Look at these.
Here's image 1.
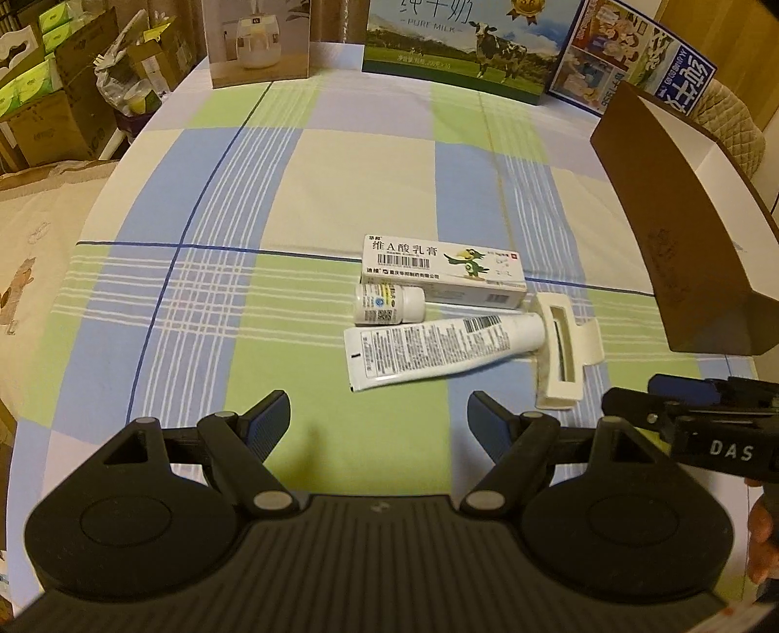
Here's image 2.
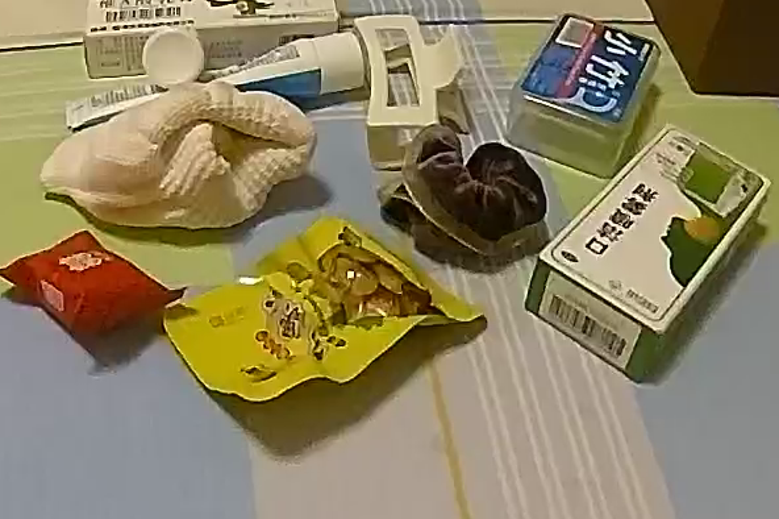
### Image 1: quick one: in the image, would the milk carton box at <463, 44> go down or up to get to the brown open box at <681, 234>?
Down

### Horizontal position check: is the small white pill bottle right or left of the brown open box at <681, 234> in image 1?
Left

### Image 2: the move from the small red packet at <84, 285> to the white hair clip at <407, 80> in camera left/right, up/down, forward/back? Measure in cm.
Right by 12.2 cm / up by 9.9 cm / forward by 8.9 cm

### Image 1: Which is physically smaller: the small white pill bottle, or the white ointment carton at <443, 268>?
The small white pill bottle

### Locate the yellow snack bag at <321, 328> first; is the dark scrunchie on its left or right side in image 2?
Right

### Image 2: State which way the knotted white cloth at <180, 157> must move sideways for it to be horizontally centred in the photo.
Right

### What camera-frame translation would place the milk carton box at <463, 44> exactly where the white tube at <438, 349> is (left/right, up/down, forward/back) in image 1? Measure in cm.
Left by 7.3 cm / down by 38.6 cm / back by 14.3 cm

